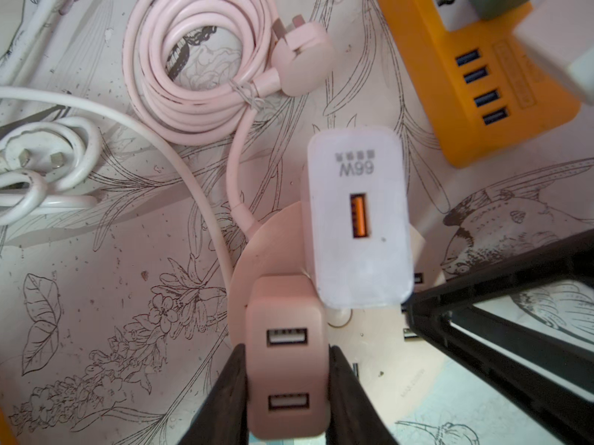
Input: Measure how far the point at (208, 268) and the pink plug at (286, 308) are from each other. [cm]
Output: Approximately 9.6cm
Input: What's nearer the camera in this picture, the pink plug at (286, 308) or the point at (41, 59)?
Output: The pink plug at (286, 308)
Input: What distance is the point at (283, 128) from the camera at? [cm]
Output: Approximately 15.9cm
Input: Now determine: the point at (479, 383) or the point at (19, 63), which is farther from the camera?
Output: The point at (19, 63)
Input: Depth estimate for the point at (208, 268), please. [cm]
Output: Approximately 15.9cm
